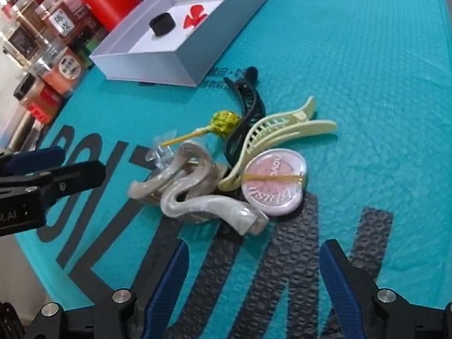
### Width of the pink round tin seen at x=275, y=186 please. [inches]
2

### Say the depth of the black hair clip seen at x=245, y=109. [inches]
9

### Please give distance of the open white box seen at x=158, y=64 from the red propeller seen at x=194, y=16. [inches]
4

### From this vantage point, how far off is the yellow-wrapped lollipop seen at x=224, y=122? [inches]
9

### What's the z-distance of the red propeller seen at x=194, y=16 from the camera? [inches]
13

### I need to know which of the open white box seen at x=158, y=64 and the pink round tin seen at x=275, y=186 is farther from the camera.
open white box

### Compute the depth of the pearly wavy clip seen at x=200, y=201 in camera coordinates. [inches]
7

